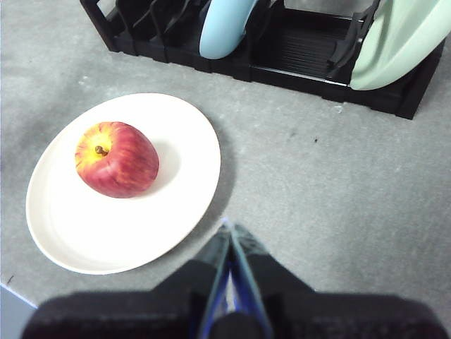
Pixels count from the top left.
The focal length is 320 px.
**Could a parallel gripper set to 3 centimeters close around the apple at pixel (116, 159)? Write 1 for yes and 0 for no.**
0

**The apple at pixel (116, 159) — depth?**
278 millimeters.

